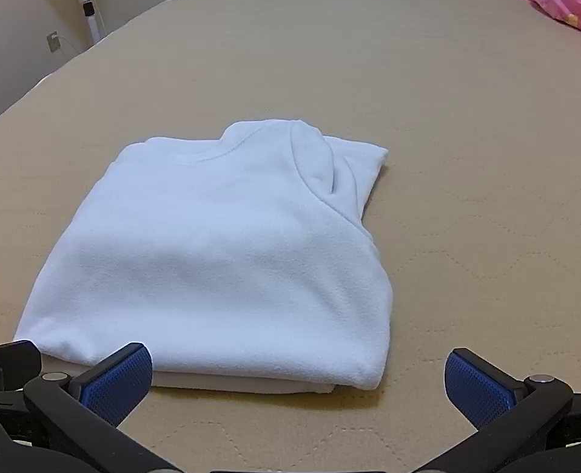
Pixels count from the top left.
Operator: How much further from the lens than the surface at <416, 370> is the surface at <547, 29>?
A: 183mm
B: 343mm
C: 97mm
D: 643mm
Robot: D: 643mm
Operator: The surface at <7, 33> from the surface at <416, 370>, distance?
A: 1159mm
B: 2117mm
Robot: B: 2117mm
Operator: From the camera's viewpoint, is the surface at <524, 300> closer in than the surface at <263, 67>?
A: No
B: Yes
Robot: B: Yes
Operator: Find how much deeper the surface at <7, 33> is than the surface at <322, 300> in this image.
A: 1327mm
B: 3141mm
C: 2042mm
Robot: A: 1327mm
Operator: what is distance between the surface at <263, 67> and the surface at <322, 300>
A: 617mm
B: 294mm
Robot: A: 617mm
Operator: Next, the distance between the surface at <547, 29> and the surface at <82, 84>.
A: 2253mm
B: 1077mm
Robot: B: 1077mm
